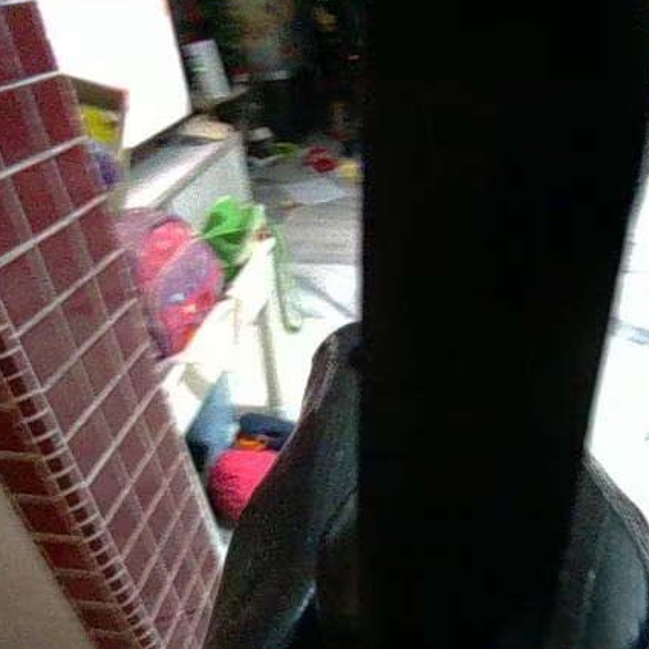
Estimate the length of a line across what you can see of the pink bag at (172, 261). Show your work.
Actual span ≈ 17.6 cm
Endpoints: (154, 211), (196, 329)
Span in the image = √((196 - 154)² + (329 - 211)²) = 125 px
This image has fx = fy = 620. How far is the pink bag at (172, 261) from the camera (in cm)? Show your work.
Depth = focal length · actual span / span in the image = 620 · 17.6 / 125 = 87.3 cm
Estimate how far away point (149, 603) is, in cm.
63.5
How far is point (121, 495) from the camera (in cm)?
58.1
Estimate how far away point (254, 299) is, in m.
1.012
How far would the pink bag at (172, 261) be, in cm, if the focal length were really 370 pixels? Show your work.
Depth = focal length · actual span / span in the image = 370 · 17.6 / 125 = 52.1 cm
